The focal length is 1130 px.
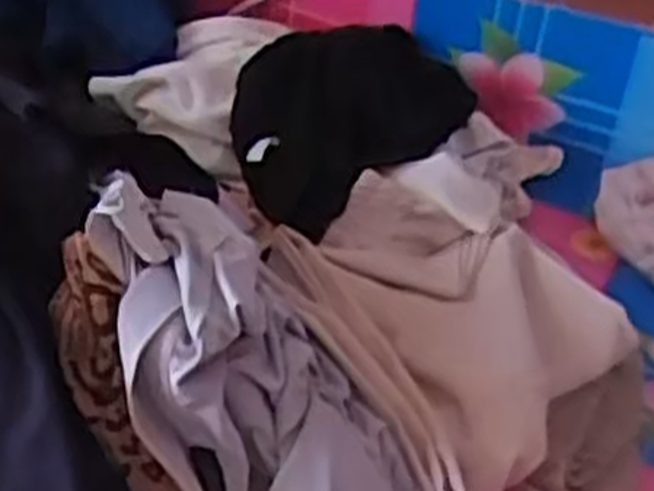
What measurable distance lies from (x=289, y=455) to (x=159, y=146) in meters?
0.24

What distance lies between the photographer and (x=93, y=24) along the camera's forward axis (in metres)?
1.09

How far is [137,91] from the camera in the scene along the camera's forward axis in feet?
3.17

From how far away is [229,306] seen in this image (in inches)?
24.66

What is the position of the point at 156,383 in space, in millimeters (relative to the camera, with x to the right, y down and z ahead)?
(-95, 77, 623)

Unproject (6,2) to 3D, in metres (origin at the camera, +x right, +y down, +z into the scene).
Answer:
(-0.316, -0.240, 1.088)

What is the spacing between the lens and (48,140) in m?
0.72

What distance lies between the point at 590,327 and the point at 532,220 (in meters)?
0.17

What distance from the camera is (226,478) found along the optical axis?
0.66 meters

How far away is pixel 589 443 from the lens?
0.77 metres

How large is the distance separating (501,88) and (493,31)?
0.05 meters

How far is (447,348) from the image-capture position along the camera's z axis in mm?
794

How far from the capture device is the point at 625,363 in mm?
824

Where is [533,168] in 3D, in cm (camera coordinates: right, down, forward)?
(17.5, -6.6, 99.4)

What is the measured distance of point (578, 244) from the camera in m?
0.96
